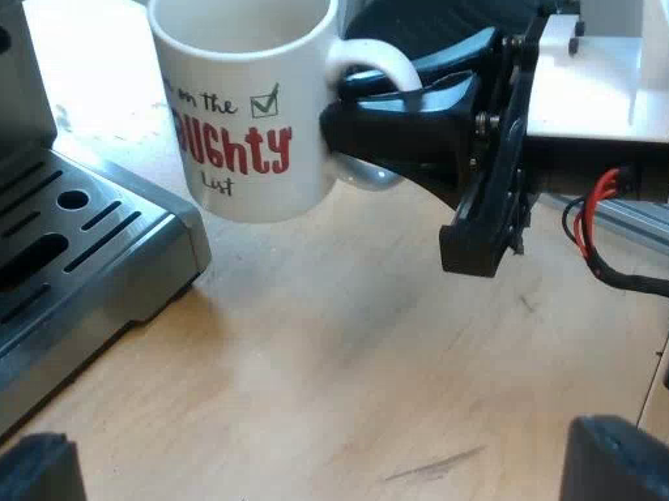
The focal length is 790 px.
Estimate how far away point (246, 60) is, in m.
0.307
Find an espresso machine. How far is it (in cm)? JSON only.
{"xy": [20, 253], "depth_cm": 45.9}
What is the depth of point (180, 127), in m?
0.357
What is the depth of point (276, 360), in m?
0.499
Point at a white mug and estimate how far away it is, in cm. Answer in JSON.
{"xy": [278, 65], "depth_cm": 31.2}
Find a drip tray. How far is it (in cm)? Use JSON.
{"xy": [5, 283], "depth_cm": 45.0}
